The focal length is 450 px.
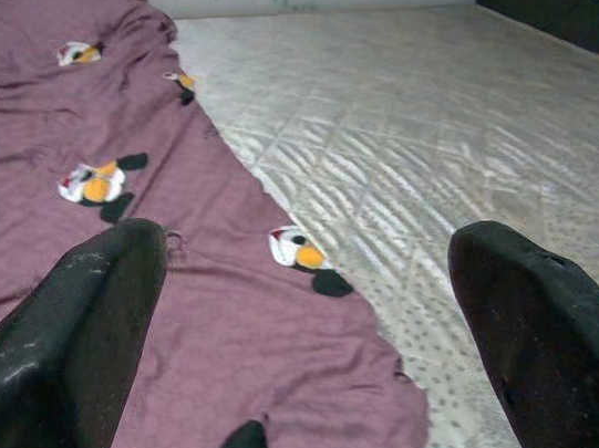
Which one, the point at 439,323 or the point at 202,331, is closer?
the point at 202,331

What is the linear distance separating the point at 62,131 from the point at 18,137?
0.065 m

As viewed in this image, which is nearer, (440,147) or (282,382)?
(282,382)

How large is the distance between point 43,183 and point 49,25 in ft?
1.608

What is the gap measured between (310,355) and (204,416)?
119 millimetres

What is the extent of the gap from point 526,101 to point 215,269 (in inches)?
35.74

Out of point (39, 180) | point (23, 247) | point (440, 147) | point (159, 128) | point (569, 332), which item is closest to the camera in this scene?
point (569, 332)

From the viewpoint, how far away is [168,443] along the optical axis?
38.8cm

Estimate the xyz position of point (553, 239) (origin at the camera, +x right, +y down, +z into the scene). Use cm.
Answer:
(38.3, 2.3, 69.5)

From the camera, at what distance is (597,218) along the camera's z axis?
0.749 metres

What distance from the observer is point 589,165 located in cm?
88.0

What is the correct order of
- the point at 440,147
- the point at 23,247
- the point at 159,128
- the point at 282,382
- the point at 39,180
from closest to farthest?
the point at 282,382 < the point at 23,247 < the point at 39,180 < the point at 159,128 < the point at 440,147

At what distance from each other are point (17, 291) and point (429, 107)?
84.4 centimetres

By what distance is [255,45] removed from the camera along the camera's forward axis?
1.143 meters

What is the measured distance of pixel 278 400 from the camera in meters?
0.425

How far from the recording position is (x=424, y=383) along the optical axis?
0.483 meters

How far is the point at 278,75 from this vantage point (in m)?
1.023

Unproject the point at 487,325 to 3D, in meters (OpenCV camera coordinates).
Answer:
(0.036, 0.020, 0.088)

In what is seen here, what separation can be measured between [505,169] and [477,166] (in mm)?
50

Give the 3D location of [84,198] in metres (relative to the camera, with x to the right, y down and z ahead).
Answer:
(-0.297, -0.035, 0.608)

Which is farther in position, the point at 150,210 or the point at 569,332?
the point at 150,210

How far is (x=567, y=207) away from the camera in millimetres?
763

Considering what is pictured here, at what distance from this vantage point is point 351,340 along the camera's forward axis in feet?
1.578
